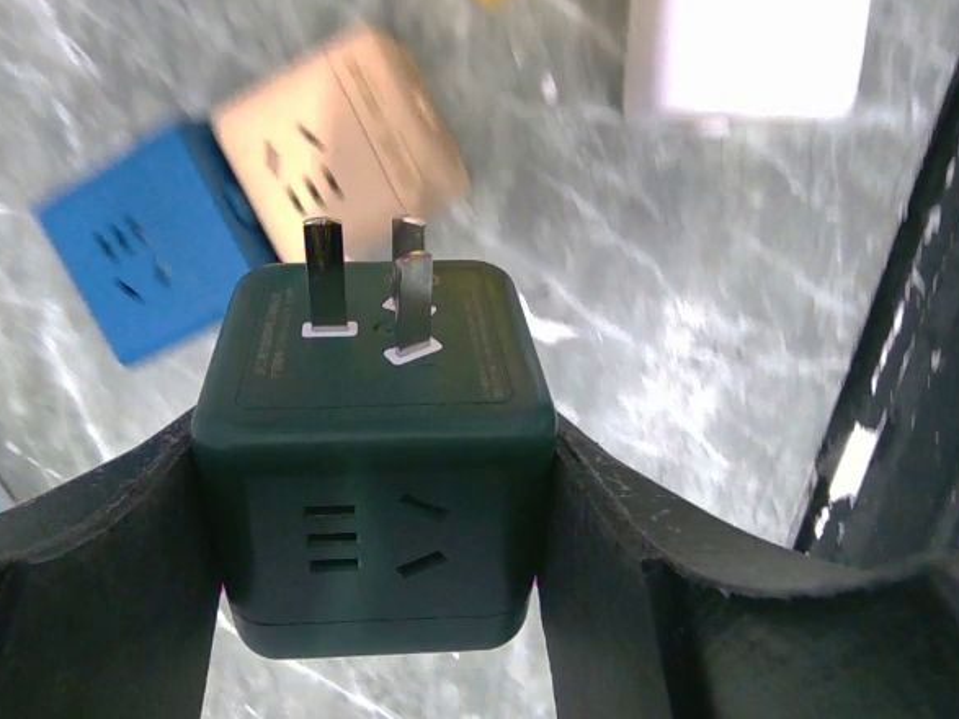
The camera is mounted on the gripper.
(1) Suppose a camera move to centre the blue plug is too small. Which side of centre will the blue plug still be on, left or right?
(a) left (b) right
Solution: (a)
(2) If the blue plug slid sideways at a constant speed, which way, right or left, would get it out of the photo sooner?
(a) right (b) left
Solution: (b)
